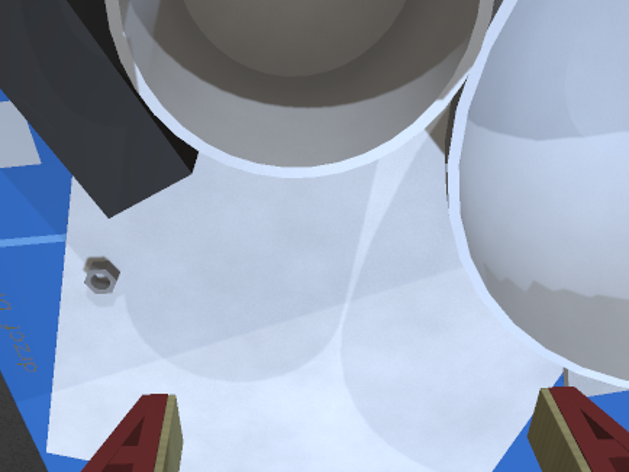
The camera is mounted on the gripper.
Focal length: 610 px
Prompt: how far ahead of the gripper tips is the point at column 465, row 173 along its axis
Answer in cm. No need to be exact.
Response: Looks like 10 centimetres.

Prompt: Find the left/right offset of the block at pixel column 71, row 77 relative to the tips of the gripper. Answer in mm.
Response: For the block at pixel column 71, row 77: 76 millimetres to the left.

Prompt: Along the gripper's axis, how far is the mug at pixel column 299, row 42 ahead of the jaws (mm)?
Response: I'd say 141 millimetres.

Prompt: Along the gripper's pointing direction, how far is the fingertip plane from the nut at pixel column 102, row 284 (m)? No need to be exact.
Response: About 0.14 metres.

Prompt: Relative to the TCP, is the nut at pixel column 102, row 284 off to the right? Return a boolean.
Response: False

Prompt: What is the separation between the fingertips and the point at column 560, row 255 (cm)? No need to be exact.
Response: About 15 centimetres.

